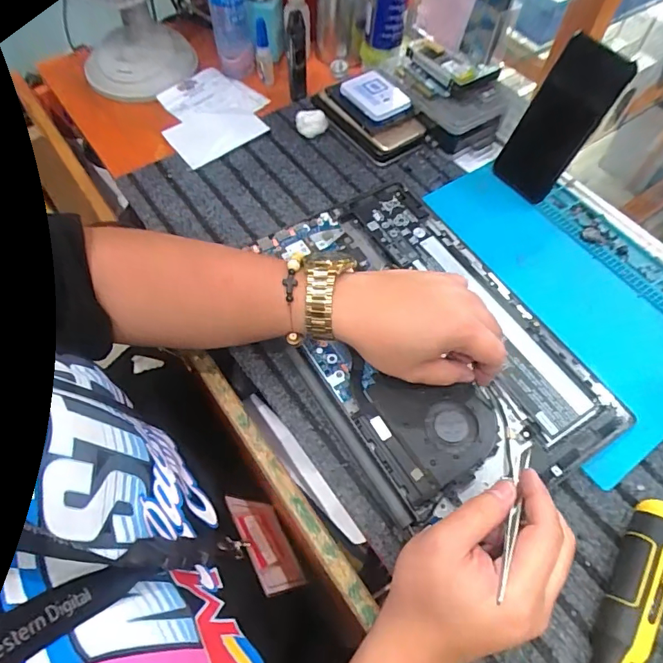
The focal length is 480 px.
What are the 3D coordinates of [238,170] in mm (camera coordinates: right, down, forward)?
(-114, -200, 594)

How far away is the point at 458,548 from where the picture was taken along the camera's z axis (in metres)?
0.31

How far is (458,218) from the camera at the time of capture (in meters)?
0.57

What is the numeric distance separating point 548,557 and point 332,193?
441 mm

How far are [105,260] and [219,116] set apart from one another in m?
0.32

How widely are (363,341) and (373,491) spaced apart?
13.0 centimetres

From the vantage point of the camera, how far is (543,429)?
423 mm

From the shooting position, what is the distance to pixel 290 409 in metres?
0.44

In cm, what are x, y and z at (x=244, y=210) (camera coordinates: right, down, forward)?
(-10.3, -14.2, 56.6)

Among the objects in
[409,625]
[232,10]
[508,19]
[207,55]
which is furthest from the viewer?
[207,55]

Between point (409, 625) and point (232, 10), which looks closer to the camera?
point (409, 625)

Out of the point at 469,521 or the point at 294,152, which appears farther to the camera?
the point at 294,152

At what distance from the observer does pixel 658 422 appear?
1.452 feet

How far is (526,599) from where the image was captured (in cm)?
28.7

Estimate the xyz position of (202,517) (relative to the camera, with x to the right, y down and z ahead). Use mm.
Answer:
(-108, 156, 402)

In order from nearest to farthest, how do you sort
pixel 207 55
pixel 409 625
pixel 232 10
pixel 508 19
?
pixel 409 625
pixel 508 19
pixel 232 10
pixel 207 55

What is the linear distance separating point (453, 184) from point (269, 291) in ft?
1.06

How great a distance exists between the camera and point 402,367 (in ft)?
1.25

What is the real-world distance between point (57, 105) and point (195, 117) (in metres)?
0.21

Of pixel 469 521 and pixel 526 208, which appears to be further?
pixel 526 208

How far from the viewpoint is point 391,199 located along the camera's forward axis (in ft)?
1.82

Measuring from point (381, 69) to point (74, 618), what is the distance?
647 mm

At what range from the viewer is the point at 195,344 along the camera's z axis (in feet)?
1.42
